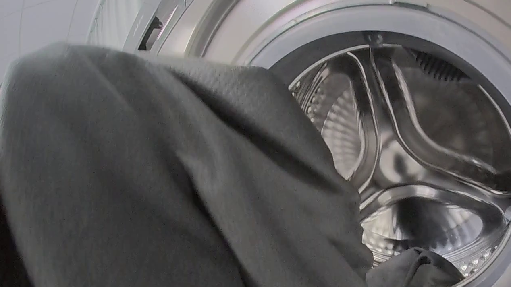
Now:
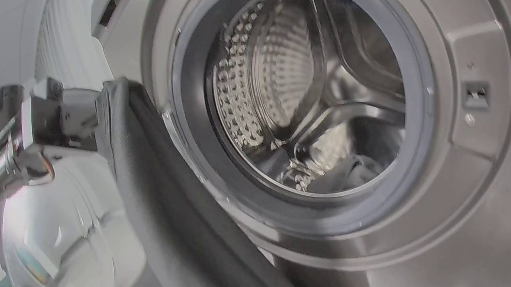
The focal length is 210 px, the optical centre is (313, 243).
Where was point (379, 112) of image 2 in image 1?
[432, 192]
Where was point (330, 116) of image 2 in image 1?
[380, 198]
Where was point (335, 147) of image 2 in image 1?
[385, 228]
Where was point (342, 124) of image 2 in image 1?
[393, 205]
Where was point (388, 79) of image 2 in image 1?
[446, 156]
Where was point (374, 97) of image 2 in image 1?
[430, 176]
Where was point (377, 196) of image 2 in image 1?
out of view
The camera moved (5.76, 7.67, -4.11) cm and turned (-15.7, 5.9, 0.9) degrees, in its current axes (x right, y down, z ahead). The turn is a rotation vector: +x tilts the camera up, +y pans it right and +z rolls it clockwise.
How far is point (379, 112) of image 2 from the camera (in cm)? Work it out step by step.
Same point in image 1: (432, 192)
Lens distortion: too large to triangulate
Depth by eye ≈ 39.1 cm
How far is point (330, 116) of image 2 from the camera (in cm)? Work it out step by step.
Same point in image 1: (380, 198)
Lens distortion: too large to triangulate
Depth by eye ≈ 43.9 cm
